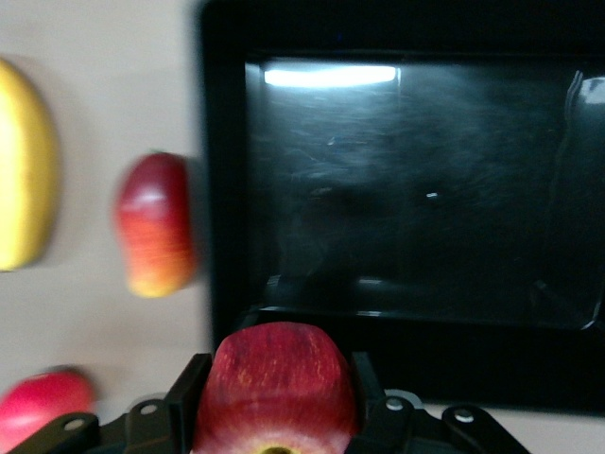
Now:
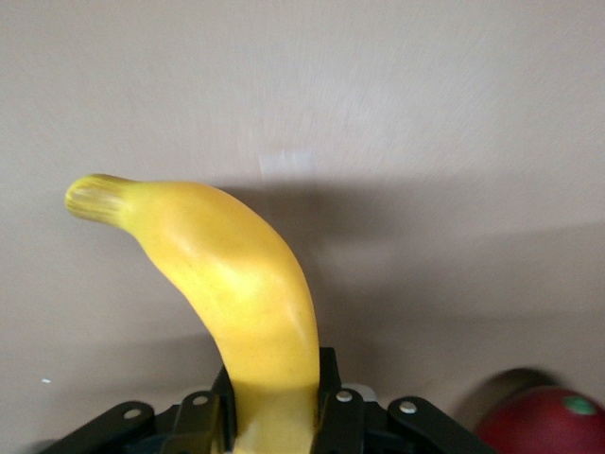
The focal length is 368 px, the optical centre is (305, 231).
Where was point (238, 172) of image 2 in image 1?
out of view
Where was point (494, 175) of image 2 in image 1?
[130, 34]
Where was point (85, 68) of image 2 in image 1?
out of view
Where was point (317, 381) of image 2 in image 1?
on the gripper
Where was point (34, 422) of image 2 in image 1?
out of view
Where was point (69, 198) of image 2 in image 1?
out of view
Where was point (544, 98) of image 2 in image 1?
out of view
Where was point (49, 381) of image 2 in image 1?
out of view
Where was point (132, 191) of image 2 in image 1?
out of view
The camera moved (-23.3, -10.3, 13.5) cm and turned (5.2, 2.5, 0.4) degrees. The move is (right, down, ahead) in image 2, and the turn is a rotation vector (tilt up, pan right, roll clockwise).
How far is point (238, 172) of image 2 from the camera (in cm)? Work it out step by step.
Same point in image 1: out of view, so can't triangulate
Estimated depth ≈ 16.0 cm
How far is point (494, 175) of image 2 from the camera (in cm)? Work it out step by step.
Same point in image 1: (130, 34)
Lens distortion: small
Corrected for the turn = (130, 34) rotated by (-5.2, -2.5, -0.4) degrees = (117, 73)
Parallax in x = 117 - 494 = -377 px
Pixels from centre = 117 - 305 = -188 px
Depth = (focal length · move right - pixels from centre · move ahead) / parallax = (368 · (-23.3) - (-188) · 13.5) / (-377) = (-8574.4 - (-2538)) / (-377) = -6036.4 / (-377) = 16.0 cm
